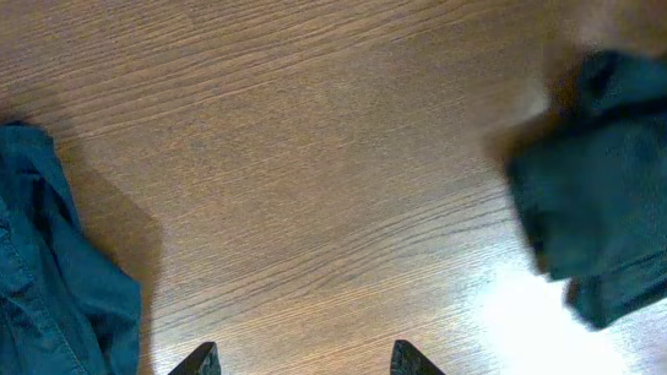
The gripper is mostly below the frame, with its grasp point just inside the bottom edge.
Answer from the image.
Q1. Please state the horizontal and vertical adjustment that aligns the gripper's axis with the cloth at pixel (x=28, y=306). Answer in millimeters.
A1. left 191 mm, down 99 mm

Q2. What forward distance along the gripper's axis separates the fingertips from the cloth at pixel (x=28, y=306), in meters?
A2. approx. 0.144 m

